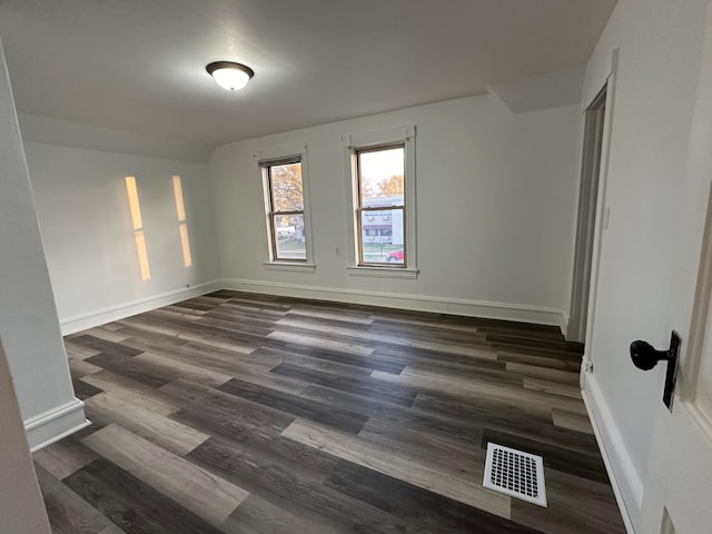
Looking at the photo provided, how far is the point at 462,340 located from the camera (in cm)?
308

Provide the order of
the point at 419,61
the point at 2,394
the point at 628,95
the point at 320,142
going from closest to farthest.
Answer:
1. the point at 2,394
2. the point at 628,95
3. the point at 419,61
4. the point at 320,142

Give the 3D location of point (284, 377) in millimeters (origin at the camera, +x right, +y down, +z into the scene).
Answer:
(-593, 915, 2545)

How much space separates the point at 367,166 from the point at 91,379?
3678 mm

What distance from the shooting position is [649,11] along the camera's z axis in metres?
1.37

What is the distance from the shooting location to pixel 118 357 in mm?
3029

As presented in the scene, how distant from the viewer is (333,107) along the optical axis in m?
3.54

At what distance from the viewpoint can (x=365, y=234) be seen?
14.2 feet

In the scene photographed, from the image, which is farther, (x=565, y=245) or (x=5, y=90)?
(x=565, y=245)

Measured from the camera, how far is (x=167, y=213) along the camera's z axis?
477 cm

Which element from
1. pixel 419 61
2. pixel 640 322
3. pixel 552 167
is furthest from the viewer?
pixel 552 167

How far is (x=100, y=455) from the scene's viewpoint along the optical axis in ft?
5.85

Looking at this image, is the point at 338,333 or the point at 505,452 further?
the point at 338,333

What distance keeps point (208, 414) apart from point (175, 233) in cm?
368

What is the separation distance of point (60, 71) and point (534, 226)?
4.49 m

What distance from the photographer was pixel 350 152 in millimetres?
4090

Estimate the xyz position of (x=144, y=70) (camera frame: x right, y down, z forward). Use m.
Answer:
(-1.73, -1.60, 2.51)

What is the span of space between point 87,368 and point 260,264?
274 cm

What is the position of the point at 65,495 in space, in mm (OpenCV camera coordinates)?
(-1444, 1135, 1529)

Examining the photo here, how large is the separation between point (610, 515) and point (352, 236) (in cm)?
353

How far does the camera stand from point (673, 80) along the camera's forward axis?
1.14m

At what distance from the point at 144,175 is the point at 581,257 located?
217 inches

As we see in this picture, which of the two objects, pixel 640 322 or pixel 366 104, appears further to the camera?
pixel 366 104
